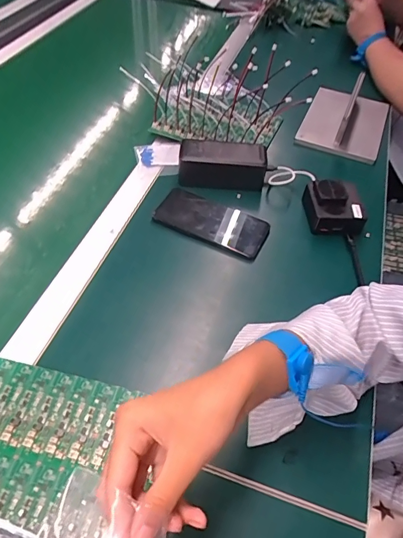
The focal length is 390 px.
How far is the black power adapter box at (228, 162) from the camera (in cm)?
59.1
